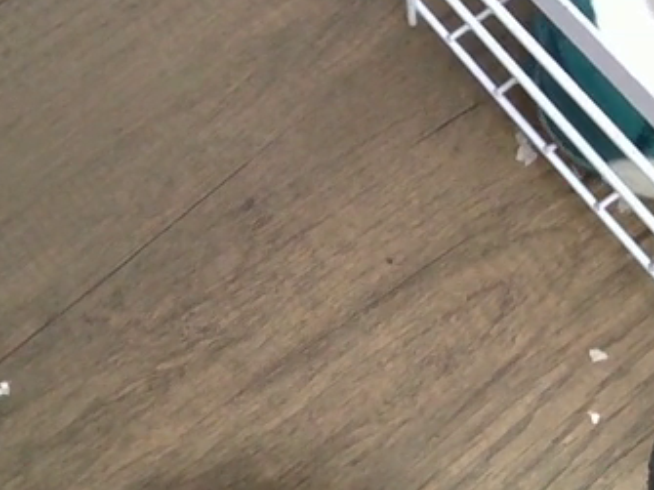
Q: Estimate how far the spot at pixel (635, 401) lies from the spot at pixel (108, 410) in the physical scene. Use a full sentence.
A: The straight-line distance between the spot at pixel (108, 410) and the spot at pixel (635, 401) is 19.7 centimetres.
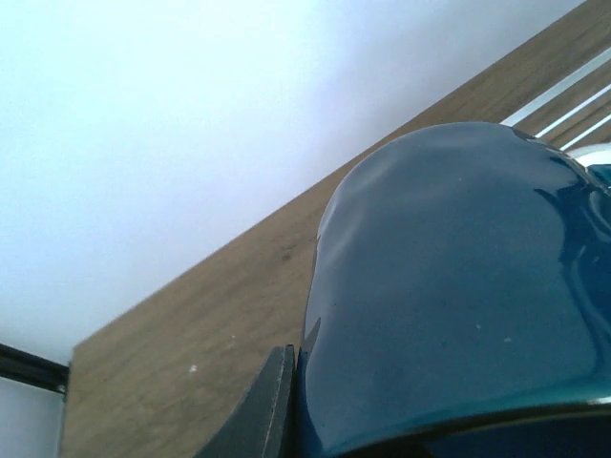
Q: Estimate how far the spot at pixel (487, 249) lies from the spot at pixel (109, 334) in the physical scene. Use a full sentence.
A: The straight-line distance between the spot at pixel (109, 334) and the spot at pixel (487, 249) is 61.9 centimetres.
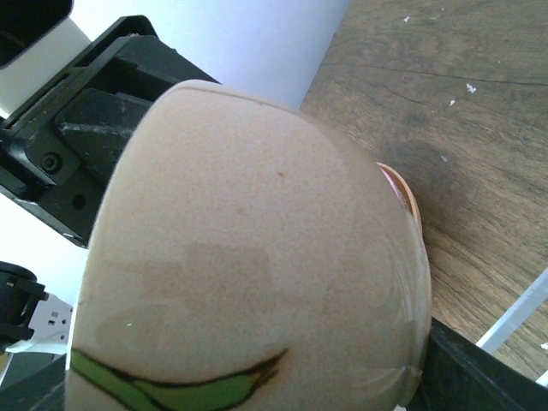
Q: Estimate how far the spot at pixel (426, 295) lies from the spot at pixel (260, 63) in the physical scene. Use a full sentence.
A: The straight-line distance between the spot at pixel (260, 63) and the spot at pixel (426, 295) is 68.9 centimetres.
